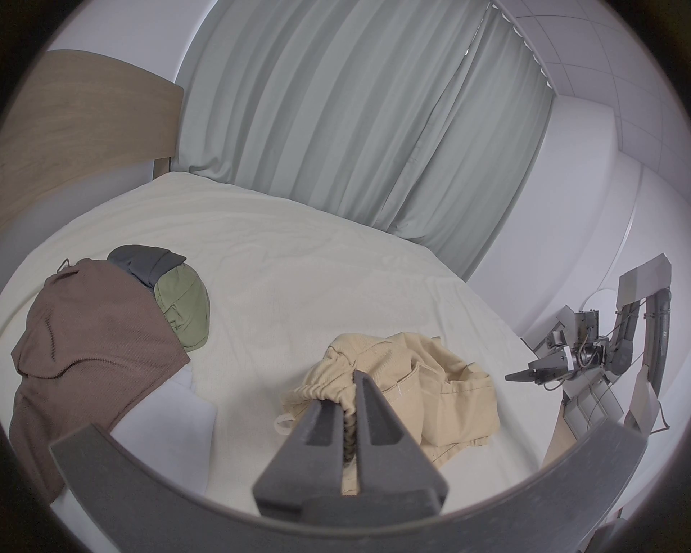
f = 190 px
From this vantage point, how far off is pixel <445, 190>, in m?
1.275 meters
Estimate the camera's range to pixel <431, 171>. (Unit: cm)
118.3 centimeters
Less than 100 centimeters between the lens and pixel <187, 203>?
yes
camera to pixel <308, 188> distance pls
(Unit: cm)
108.9 centimeters
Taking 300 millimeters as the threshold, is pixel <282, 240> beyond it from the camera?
yes
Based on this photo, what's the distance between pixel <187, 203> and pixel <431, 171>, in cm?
145.8 centimeters
